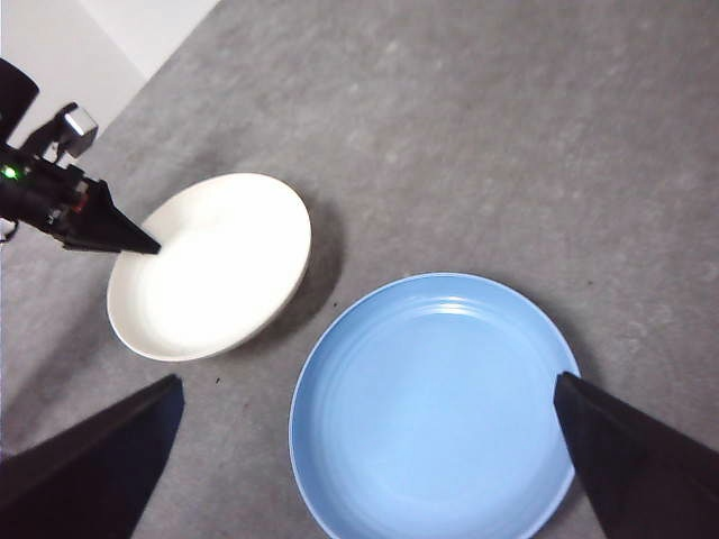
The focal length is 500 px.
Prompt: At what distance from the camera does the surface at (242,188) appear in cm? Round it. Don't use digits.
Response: fifty centimetres

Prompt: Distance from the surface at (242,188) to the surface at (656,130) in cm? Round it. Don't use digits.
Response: thirty-seven centimetres

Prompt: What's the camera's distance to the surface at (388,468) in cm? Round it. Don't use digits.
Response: thirty-four centimetres

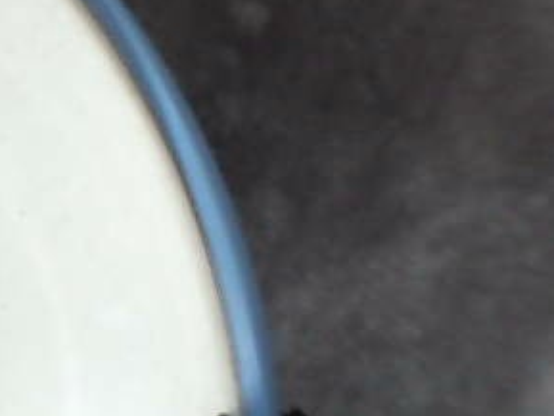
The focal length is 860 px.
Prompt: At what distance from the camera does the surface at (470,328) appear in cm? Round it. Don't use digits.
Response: seventeen centimetres

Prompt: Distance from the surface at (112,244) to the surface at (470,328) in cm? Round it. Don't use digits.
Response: seven centimetres

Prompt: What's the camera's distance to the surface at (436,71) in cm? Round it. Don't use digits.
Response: seventeen centimetres

